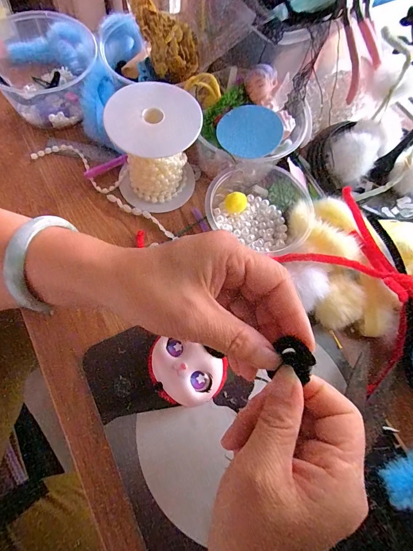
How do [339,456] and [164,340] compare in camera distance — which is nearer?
[339,456]

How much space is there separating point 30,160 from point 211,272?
10.63 inches

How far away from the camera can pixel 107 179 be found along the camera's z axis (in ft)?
1.042

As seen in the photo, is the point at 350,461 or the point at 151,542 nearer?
the point at 350,461

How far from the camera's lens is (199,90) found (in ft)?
0.987

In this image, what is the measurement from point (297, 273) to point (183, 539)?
217 mm

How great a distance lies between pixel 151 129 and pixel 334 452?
0.249 m

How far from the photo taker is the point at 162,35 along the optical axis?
31.5 cm

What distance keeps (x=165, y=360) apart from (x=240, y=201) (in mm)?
158

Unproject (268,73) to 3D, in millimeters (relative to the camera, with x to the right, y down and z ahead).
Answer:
(56, -188, 293)

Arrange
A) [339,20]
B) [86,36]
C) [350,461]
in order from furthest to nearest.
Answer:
[86,36] > [339,20] > [350,461]

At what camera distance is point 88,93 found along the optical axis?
1.006ft

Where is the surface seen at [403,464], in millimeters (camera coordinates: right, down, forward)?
(152, 147, 257)

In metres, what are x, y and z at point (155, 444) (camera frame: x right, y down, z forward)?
(-0.041, 0.133, 0.245)

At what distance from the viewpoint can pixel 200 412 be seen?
0.840ft

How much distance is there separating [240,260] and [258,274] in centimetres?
1.3

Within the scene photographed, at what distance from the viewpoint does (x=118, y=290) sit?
0.585ft

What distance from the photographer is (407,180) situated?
34.3cm

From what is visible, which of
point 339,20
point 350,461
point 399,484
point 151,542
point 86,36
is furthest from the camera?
point 86,36

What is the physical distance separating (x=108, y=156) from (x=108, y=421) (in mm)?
261

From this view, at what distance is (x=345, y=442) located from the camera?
163 mm

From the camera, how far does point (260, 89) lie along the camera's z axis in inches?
11.62
